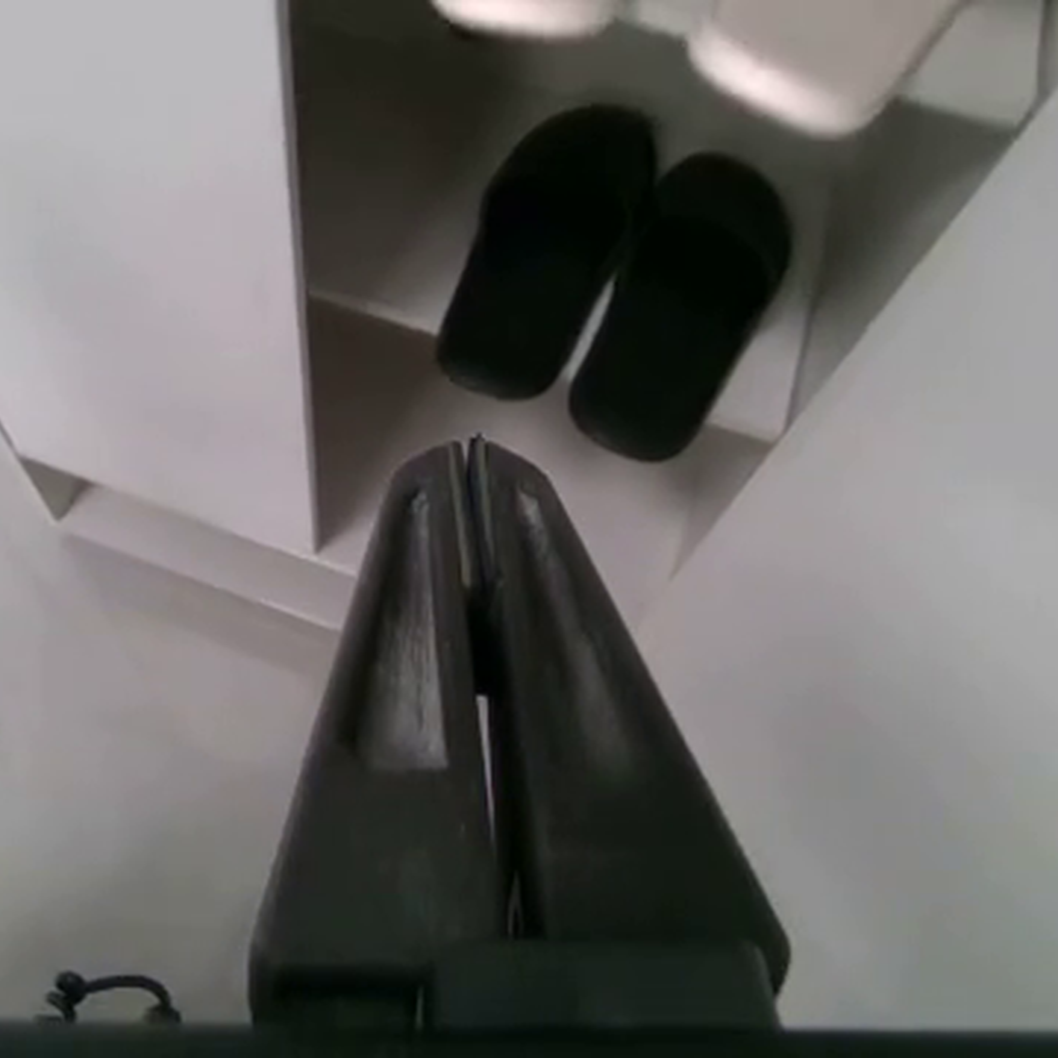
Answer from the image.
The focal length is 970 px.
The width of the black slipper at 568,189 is 3.5 in.
